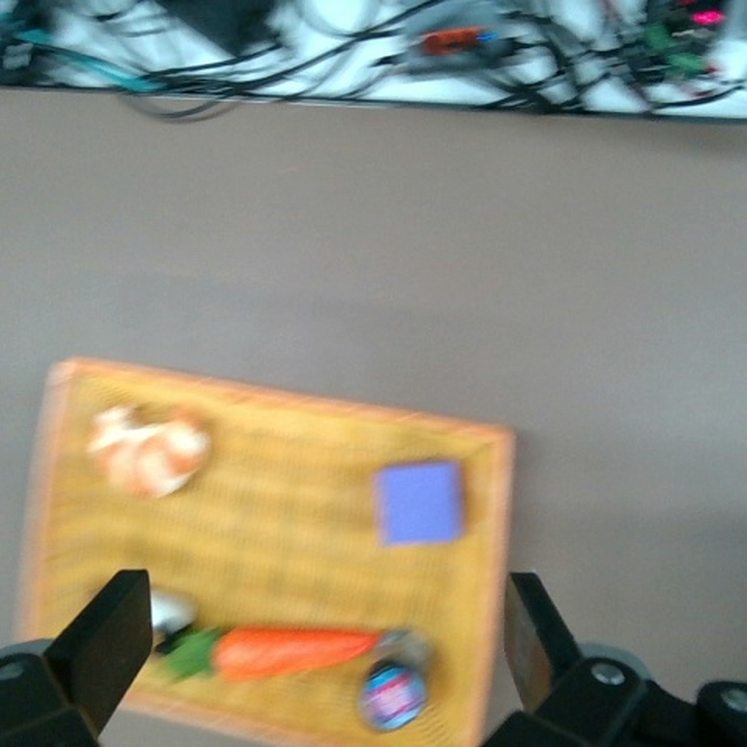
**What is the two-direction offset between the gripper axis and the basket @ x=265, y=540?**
Left by 8.4cm, down by 12.0cm.

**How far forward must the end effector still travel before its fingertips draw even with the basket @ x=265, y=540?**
38.4cm.

